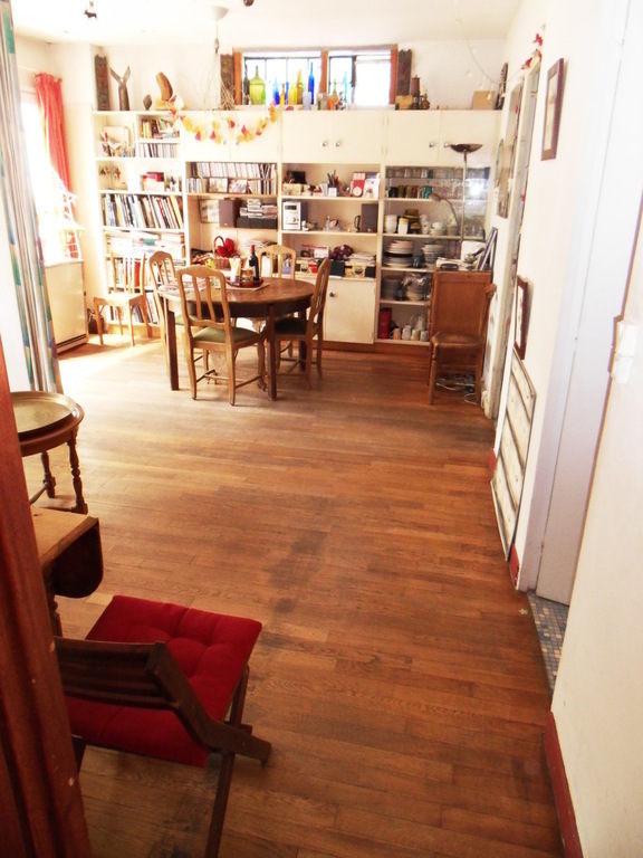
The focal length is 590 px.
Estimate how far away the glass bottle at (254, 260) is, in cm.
504.8
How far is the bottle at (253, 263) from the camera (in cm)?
504.8
